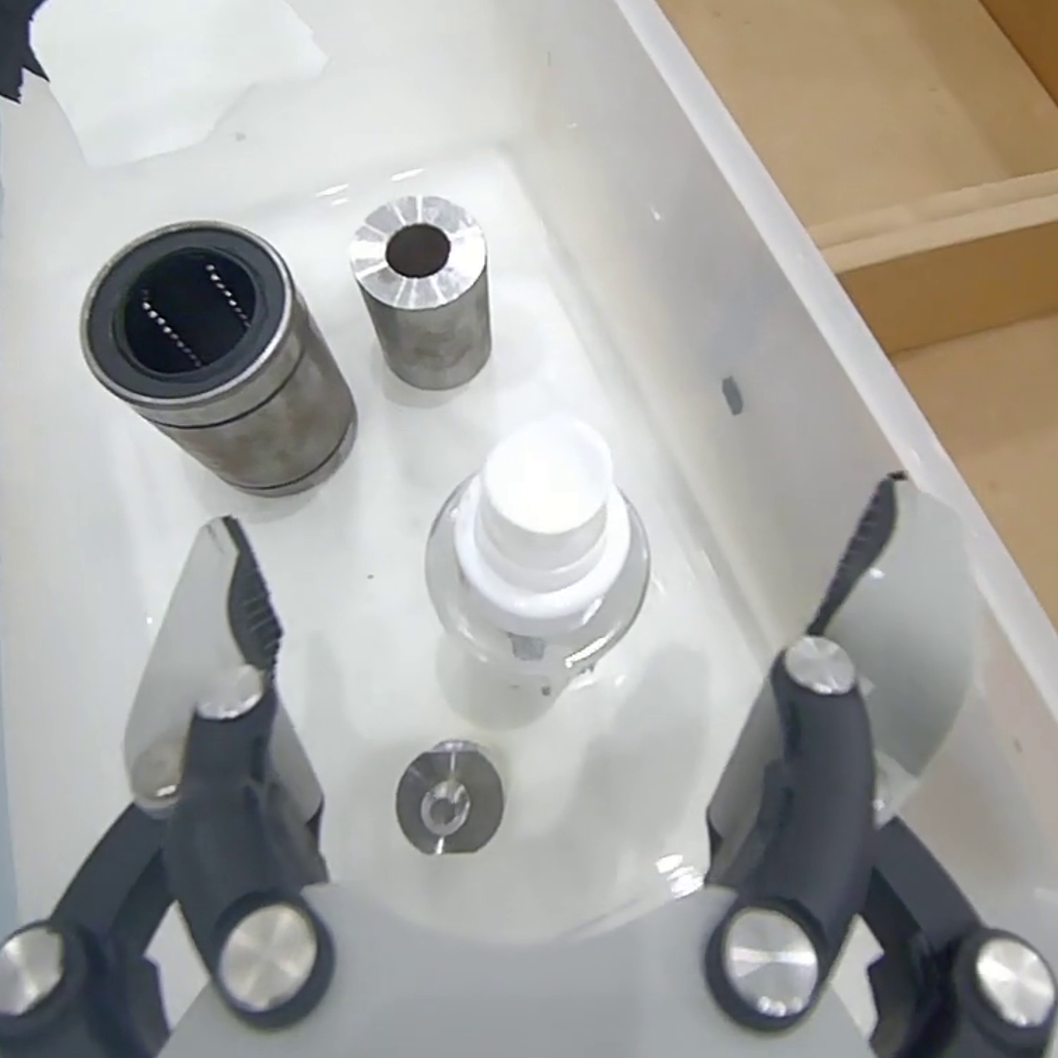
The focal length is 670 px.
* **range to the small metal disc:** 0.15m
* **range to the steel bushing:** 0.18m
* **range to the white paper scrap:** 0.19m
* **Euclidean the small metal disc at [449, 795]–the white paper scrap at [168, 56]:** 0.22m
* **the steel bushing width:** 0.03m
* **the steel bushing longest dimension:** 0.06m
